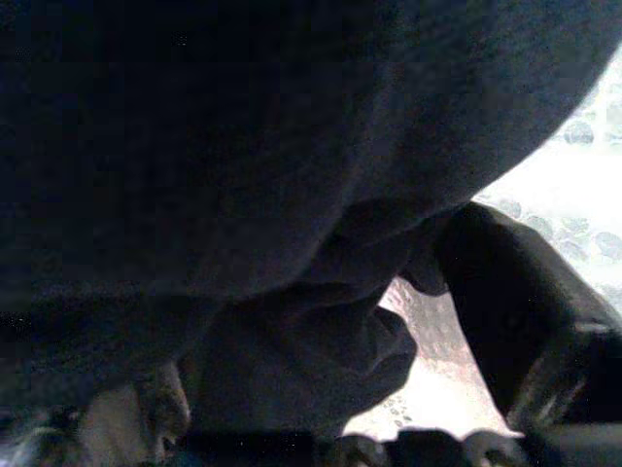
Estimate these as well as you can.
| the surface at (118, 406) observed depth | 62 mm |
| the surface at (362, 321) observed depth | 104 mm |
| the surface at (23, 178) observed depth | 49 mm |
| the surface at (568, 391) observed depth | 60 mm |
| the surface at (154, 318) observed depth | 61 mm |
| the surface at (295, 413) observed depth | 115 mm |
